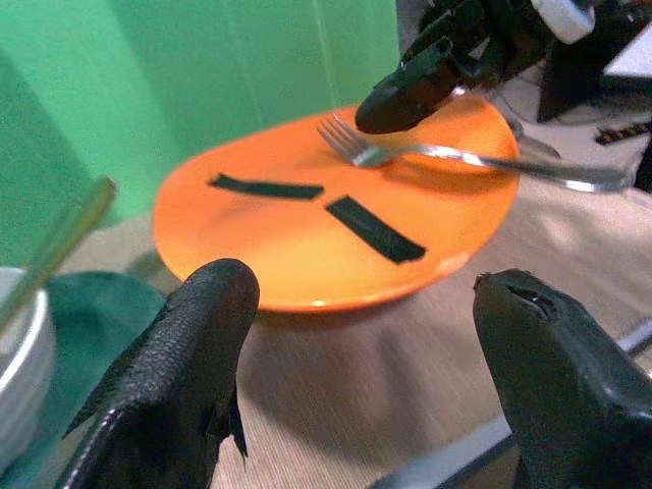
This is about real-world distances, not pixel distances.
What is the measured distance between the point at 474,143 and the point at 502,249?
2.84 inches

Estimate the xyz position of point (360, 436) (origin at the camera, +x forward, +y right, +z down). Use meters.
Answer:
(0.194, 0.014, 0.089)

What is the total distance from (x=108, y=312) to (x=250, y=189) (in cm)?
12.0

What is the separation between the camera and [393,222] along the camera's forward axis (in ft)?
0.713

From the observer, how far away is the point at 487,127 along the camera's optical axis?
0.804 ft

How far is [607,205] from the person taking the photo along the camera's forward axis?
27.9 cm

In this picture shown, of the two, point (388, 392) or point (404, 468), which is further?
point (388, 392)

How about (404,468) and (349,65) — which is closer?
(404,468)

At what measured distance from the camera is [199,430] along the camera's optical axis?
0.068 metres

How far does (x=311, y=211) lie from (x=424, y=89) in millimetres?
90

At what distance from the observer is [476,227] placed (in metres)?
0.188

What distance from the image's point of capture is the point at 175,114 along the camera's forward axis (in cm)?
36.1

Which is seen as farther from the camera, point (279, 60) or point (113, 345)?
point (279, 60)

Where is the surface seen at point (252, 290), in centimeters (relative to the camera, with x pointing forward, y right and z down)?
(10.1, -1.9, 1.1)

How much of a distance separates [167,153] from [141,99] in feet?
0.166

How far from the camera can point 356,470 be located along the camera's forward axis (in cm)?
18.4

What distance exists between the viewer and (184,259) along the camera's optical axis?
211mm

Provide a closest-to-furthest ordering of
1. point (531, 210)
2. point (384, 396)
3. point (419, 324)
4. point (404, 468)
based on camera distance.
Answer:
point (404, 468)
point (384, 396)
point (419, 324)
point (531, 210)

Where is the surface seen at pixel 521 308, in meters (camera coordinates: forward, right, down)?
(0.080, 0.037, 0.012)

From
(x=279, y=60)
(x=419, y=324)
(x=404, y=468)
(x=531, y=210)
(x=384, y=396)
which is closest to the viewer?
(x=404, y=468)

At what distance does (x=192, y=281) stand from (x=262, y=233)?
153 mm

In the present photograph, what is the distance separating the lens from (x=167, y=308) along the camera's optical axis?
7.3cm

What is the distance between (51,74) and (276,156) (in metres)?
0.180
